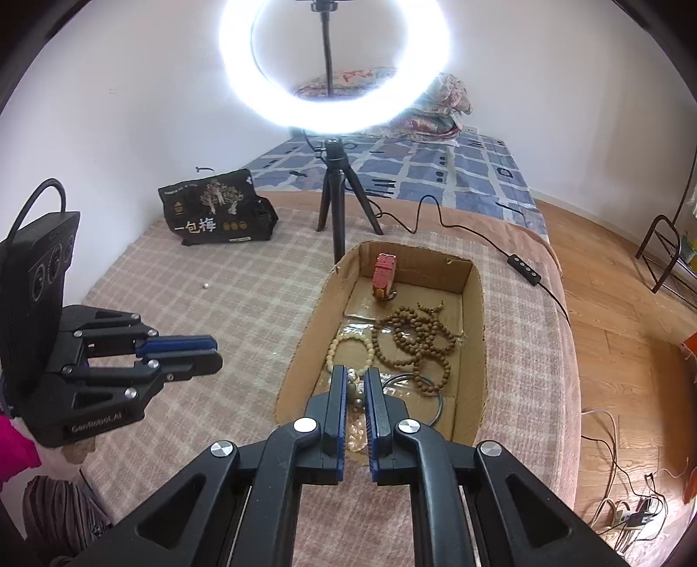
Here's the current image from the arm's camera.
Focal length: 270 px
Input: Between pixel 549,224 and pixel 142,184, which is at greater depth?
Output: Pixel 549,224
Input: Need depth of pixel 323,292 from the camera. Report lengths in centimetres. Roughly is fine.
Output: About 30cm
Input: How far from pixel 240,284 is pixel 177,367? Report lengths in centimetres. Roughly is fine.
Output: About 28cm
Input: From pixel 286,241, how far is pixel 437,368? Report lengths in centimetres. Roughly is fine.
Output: About 34cm
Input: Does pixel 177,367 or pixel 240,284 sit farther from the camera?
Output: Pixel 240,284
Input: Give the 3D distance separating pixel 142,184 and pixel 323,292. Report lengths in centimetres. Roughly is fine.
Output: About 66cm
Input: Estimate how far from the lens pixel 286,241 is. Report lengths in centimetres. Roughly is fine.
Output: About 47cm
